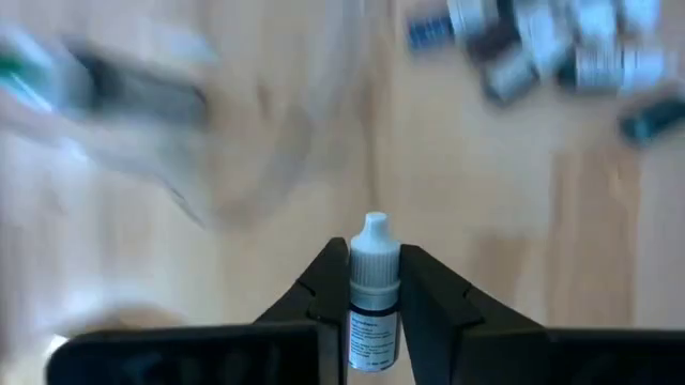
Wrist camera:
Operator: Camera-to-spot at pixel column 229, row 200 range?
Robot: 24 centimetres.
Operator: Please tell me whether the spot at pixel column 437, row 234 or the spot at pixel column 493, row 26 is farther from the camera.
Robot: The spot at pixel column 437, row 234.
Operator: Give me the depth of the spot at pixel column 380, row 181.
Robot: 21 centimetres.
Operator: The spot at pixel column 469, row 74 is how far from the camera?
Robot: 19 centimetres.
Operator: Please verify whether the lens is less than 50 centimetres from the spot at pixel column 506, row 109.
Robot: Yes.
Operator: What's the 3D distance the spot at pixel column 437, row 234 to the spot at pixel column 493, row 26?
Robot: 12 centimetres.
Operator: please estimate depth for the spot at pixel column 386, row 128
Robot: 21 centimetres.
